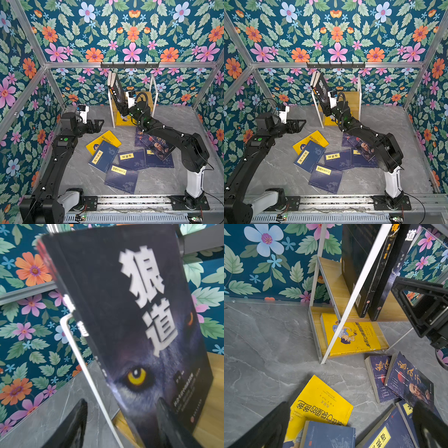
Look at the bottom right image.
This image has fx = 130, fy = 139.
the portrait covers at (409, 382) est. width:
8.7 inches
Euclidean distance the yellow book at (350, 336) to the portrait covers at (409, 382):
10.8 inches
